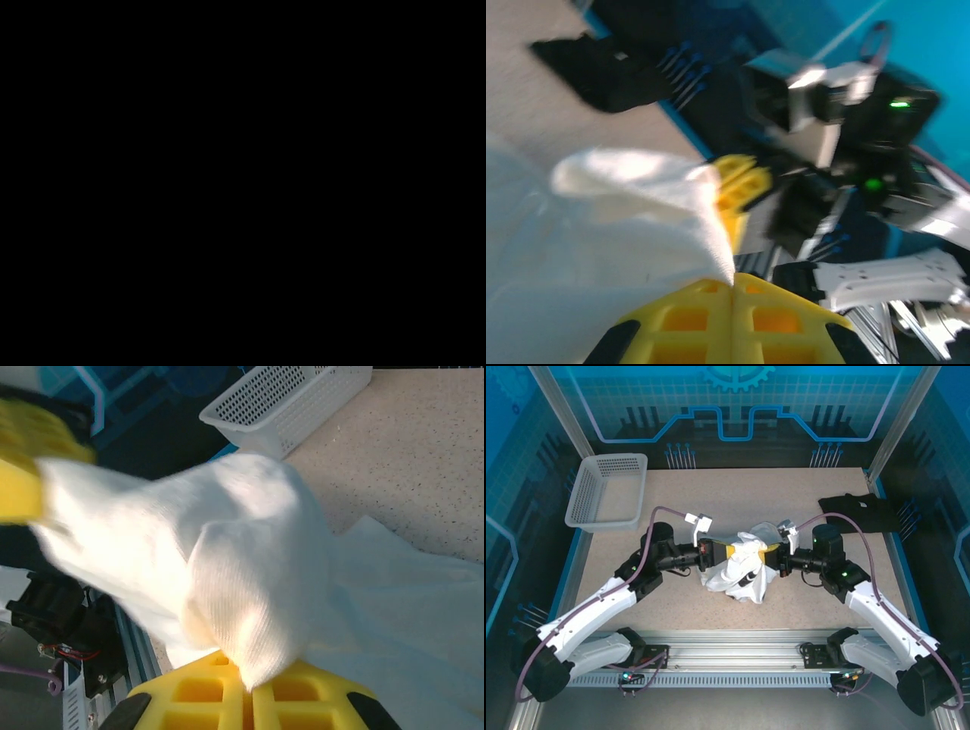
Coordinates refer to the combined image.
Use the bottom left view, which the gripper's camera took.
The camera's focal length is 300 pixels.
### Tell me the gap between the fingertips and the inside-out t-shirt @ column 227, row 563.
1.5 in

